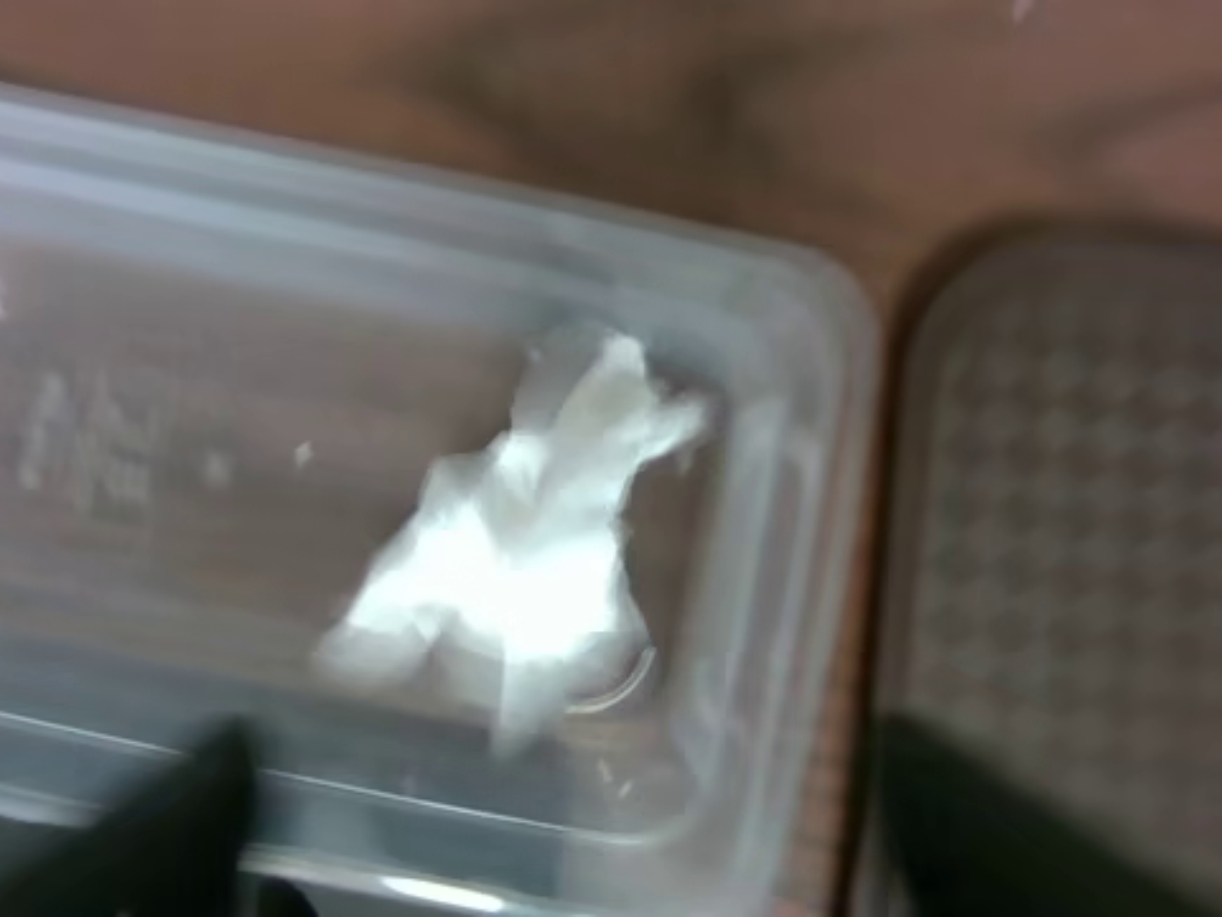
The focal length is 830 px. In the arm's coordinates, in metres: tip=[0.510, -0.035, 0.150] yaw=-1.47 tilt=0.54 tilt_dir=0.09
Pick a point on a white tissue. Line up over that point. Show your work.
White tissue: pixel (497, 589)
Going straight down, the gripper lands at: (560, 612)
Error right in the image ≈ -0.019 m
Error up in the image ≈ 0.007 m
Image right, in the arm's axes = (cos(yaw), sin(yaw)) = (cos(-1.47), sin(-1.47)) = (0.101, -0.995)
Image up, in the arm's axes = (-sin(yaw), cos(yaw)) = (0.995, 0.101)
Move = error right · image right + error up · image up = -0.019 · (0.101, -0.995) + 0.007 · (0.995, 0.101) = (0.005, 0.020) m
New position = tip + move = (0.510, -0.035) + (0.005, 0.020) = (0.515, -0.015) m
Length of the move = √(0.005² + 0.020²) = 0.021 m
Lined up before moving (within 0.02 m)? 0.021 ≥ 0.02, so no
